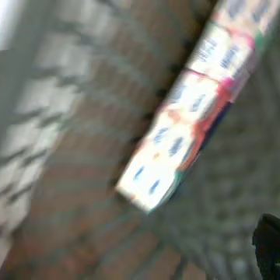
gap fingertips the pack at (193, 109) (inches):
8.2
